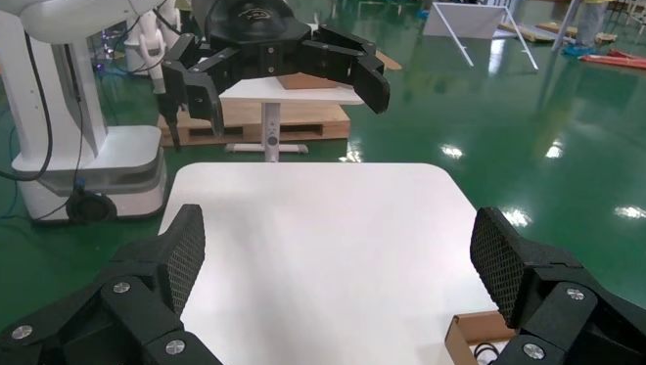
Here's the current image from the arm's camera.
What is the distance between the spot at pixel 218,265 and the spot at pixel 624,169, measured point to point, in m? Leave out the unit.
2.720
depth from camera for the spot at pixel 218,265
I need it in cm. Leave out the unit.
65.5
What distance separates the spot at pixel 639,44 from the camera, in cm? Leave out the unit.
492.0
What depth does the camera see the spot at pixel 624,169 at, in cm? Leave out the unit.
254.3
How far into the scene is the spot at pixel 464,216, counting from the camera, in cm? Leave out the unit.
77.6
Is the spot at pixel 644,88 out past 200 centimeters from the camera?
Yes
